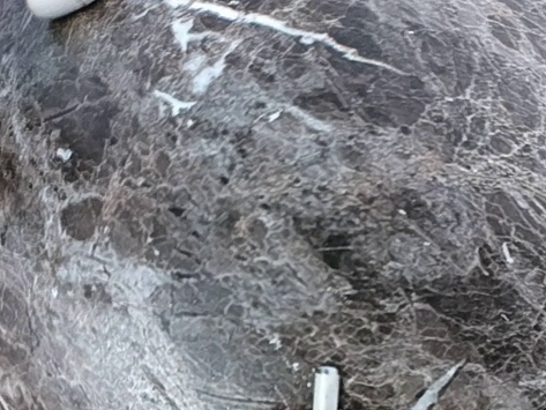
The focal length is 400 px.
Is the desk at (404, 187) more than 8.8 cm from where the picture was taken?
Yep
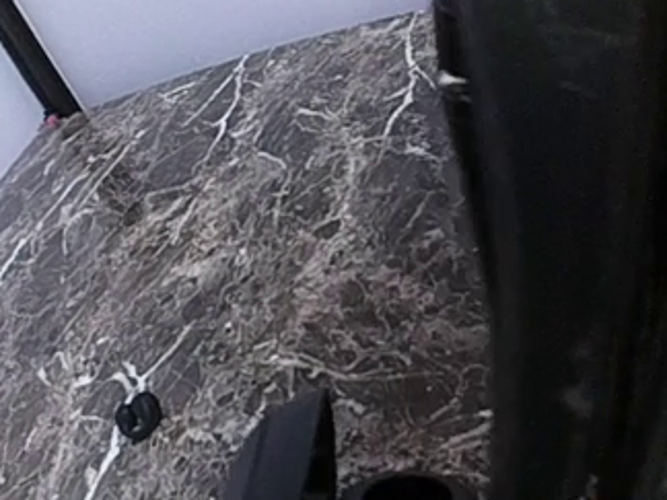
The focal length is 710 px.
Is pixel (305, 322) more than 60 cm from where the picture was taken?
Nope
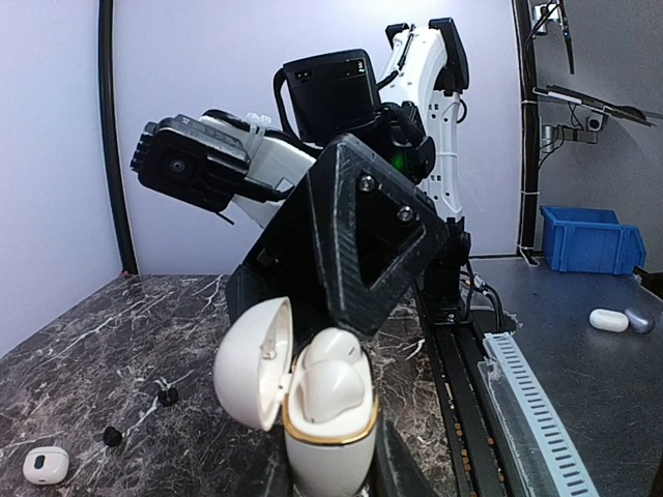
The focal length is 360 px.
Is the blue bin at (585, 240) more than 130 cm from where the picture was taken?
Nope
